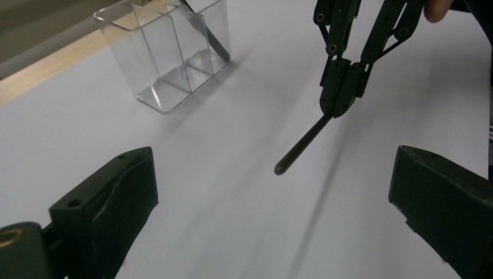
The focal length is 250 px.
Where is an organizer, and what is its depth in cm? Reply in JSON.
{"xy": [169, 38], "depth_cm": 23.9}
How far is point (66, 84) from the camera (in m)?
0.326
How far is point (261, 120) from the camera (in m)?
0.276
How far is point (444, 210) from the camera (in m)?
0.070
